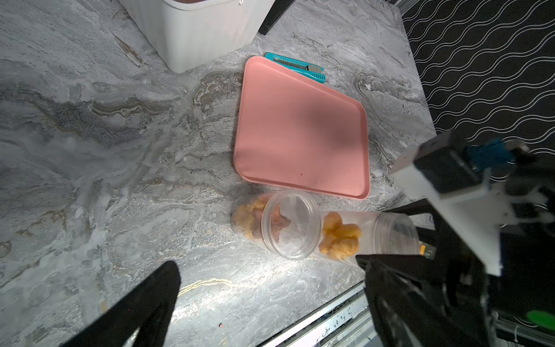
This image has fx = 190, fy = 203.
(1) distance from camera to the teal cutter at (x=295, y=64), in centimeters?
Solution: approximately 40.0 centimeters
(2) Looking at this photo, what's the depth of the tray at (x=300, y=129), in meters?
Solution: approximately 0.378 meters
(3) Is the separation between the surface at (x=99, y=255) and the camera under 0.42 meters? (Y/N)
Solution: Y
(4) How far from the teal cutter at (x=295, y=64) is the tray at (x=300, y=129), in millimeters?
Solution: approximately 130 millimeters
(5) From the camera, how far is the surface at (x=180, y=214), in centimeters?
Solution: approximately 26.0 centimeters
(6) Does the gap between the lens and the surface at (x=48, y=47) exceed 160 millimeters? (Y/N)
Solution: Y
